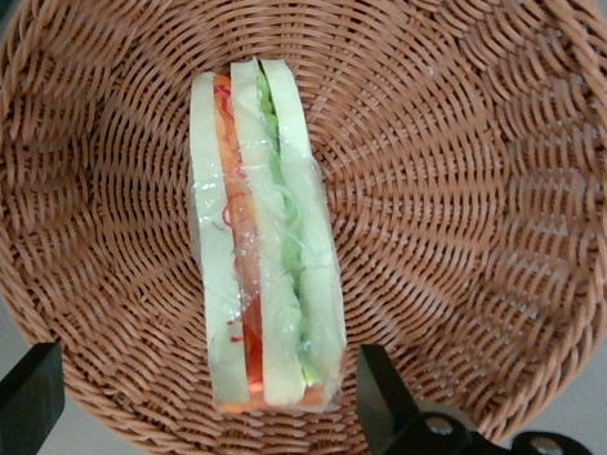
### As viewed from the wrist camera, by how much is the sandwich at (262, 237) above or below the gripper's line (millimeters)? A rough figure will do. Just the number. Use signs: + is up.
32

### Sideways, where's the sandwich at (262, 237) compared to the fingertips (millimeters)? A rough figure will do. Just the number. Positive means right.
16

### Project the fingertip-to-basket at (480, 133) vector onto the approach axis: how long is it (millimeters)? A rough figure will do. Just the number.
89

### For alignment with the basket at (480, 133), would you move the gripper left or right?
right

